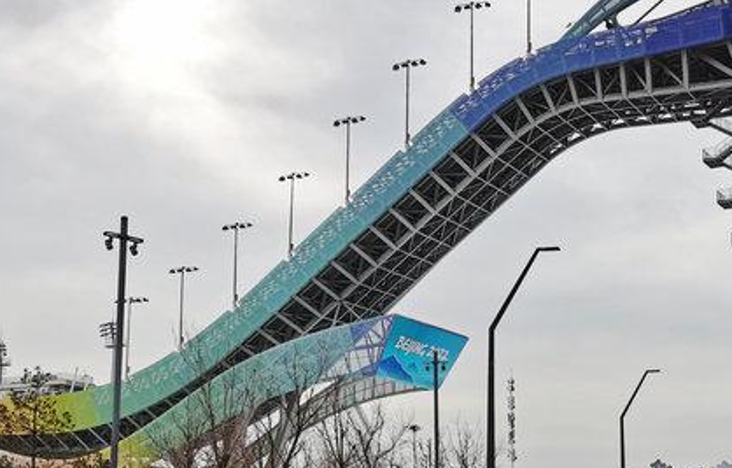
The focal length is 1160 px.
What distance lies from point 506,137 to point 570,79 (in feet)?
19.4

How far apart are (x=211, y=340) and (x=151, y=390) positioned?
534 cm

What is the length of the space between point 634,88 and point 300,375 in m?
23.9

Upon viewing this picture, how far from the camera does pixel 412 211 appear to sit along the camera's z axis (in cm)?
7281

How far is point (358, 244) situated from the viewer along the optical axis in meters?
73.7

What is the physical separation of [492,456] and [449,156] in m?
40.1

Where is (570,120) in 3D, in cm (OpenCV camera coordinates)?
(1185, -662, 6824)

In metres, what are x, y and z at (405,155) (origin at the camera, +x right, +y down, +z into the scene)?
(2.33, -4.69, 69.41)

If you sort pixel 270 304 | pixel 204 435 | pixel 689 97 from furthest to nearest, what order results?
pixel 270 304
pixel 689 97
pixel 204 435

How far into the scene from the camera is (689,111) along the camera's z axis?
215ft

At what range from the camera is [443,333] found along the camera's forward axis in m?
68.7

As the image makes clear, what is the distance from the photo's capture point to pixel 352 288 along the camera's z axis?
254ft

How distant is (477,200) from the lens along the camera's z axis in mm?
74984

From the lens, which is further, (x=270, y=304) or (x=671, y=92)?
(x=270, y=304)

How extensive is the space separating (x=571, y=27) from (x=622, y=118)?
6913mm

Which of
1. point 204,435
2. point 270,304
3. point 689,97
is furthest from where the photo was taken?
point 270,304

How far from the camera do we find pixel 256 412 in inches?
2504

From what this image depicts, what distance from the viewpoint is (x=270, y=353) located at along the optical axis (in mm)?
65818

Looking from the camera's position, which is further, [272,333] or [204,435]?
[272,333]

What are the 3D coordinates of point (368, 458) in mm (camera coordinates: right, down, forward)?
(111, 10579, 54870)

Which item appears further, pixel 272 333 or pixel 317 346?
pixel 272 333

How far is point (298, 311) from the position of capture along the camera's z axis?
78866 millimetres

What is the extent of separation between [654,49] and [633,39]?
52.1 inches
